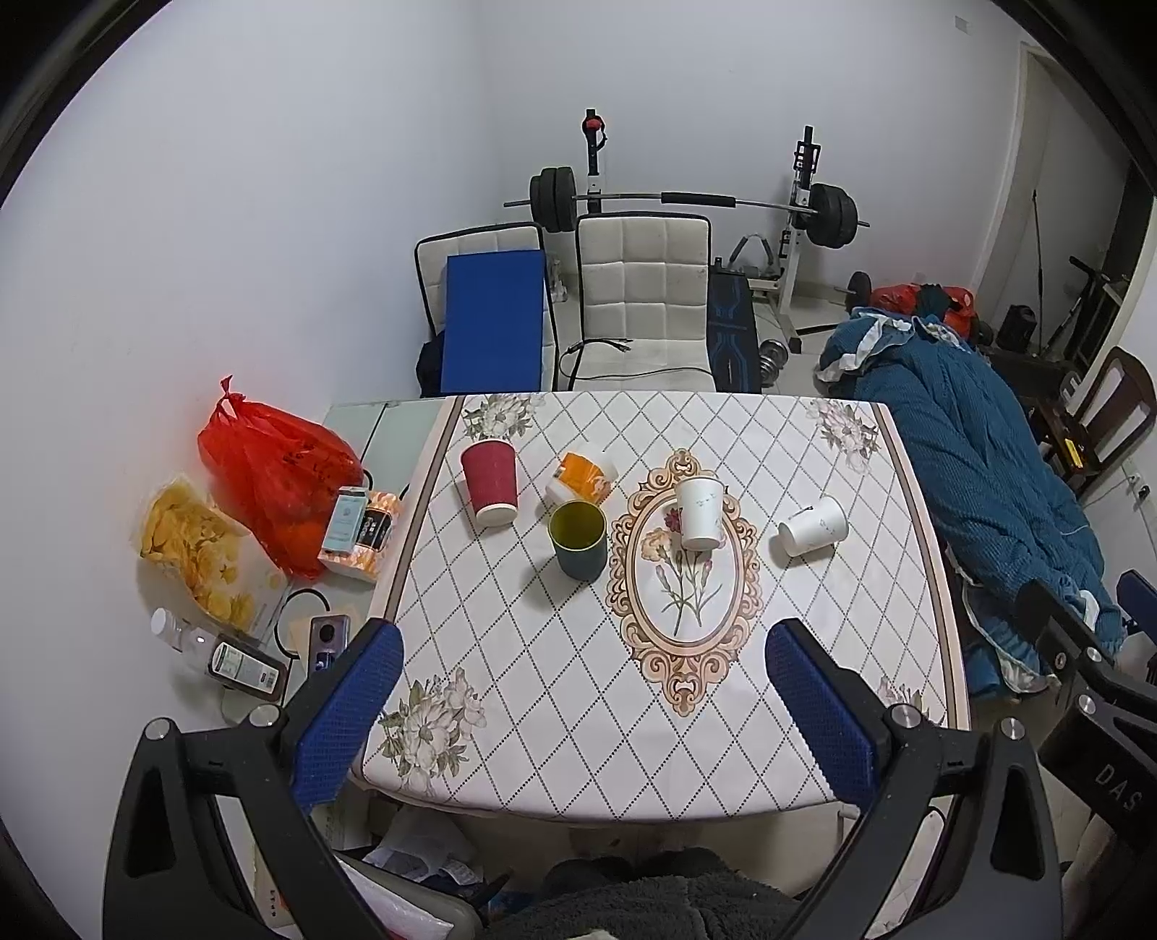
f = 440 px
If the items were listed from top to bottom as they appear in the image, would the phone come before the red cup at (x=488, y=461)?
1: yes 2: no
2
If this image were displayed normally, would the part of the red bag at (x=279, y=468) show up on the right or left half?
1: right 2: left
2
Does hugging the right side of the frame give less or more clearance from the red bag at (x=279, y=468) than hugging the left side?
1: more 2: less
1
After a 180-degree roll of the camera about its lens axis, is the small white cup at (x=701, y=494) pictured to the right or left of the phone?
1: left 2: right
1
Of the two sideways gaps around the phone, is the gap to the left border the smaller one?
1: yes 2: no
1
